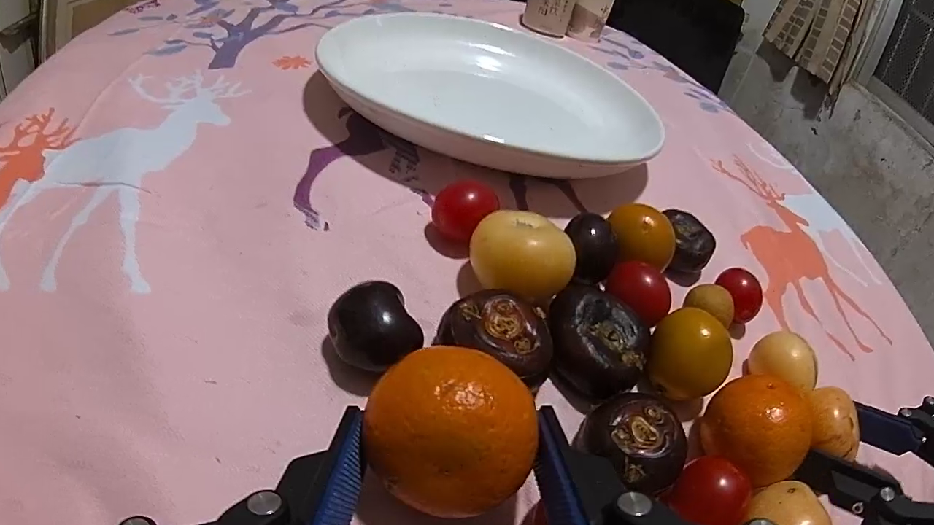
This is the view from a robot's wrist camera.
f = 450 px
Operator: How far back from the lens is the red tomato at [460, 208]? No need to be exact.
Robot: The red tomato at [460, 208] sits about 19 cm away.
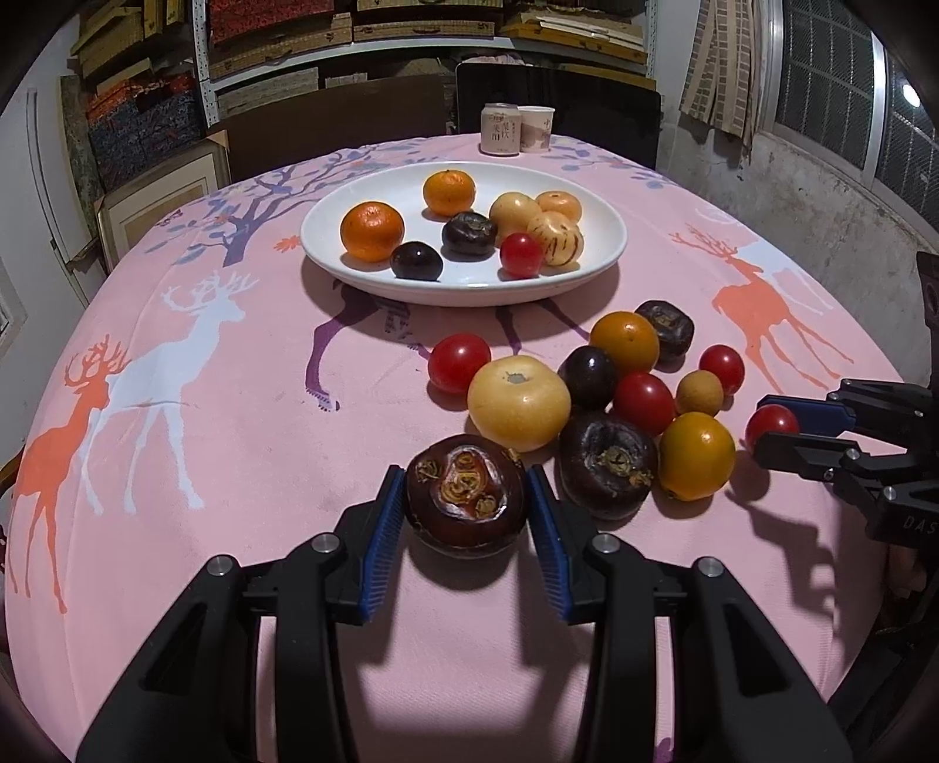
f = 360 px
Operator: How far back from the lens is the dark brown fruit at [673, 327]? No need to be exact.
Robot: The dark brown fruit at [673, 327] sits about 19 cm away.
